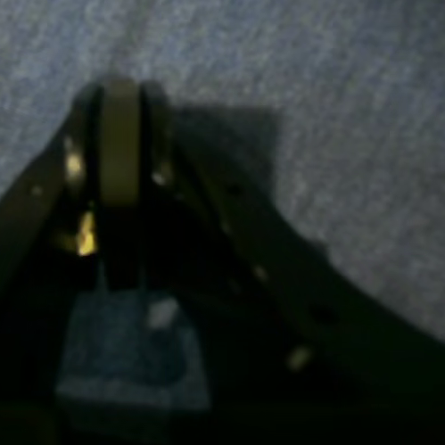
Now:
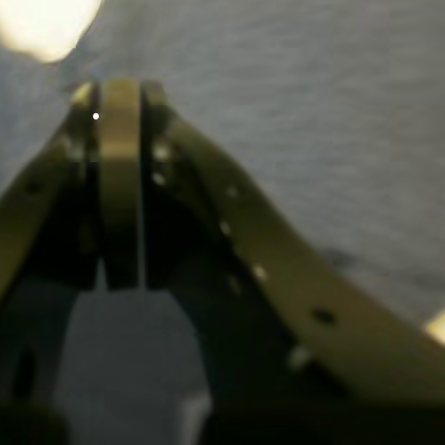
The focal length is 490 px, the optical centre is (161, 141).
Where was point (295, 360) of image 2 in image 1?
on the gripper
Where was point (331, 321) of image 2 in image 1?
on the gripper
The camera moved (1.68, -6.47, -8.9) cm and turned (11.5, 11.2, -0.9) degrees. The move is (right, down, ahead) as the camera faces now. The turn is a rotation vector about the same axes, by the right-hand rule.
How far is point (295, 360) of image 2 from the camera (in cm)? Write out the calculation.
Match in image 1: it moves with the camera, so can't triangulate
Depth by eye ≈ 5.5 cm
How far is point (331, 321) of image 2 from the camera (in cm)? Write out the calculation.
Match in image 1: it moves with the camera, so can't triangulate
Depth by eye ≈ 5.7 cm
